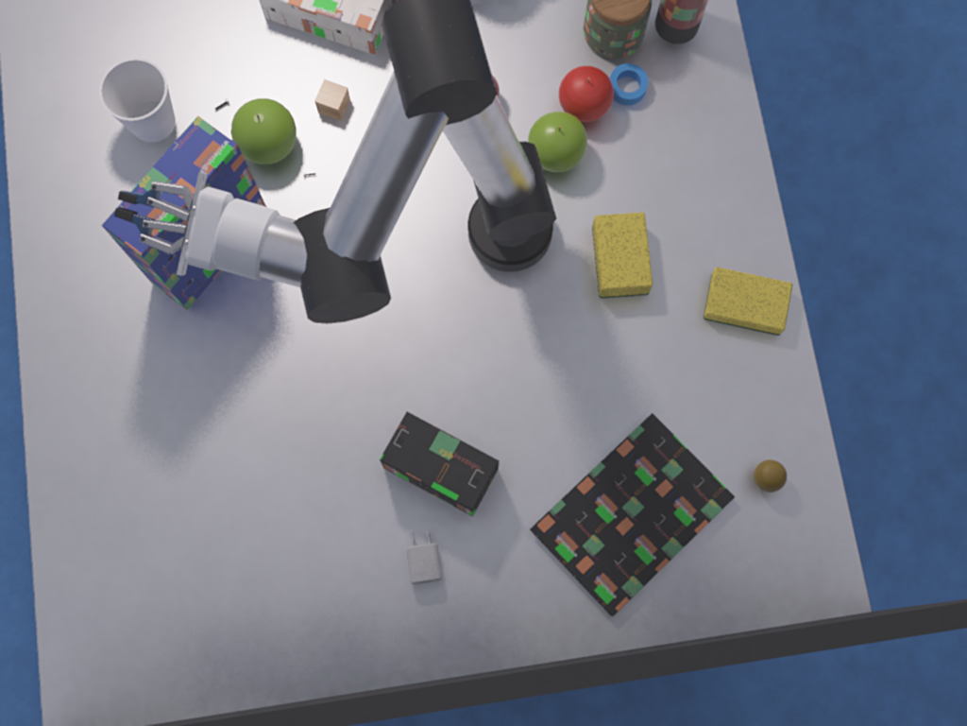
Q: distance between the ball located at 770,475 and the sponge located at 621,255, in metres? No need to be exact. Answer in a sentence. A straight line from the ball located at 770,475 to the sponge located at 621,255 would be 0.3 meters long.
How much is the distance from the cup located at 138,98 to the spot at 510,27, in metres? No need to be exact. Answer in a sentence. The distance of the cup located at 138,98 from the spot at 510,27 is about 0.5 meters.
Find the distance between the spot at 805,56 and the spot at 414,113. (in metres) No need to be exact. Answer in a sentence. The vector from the spot at 805,56 to the spot at 414,113 has a length of 1.8 meters.
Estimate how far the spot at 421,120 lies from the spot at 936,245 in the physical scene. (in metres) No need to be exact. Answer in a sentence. The spot at 421,120 lies at a distance from the spot at 936,245 of about 1.8 meters.
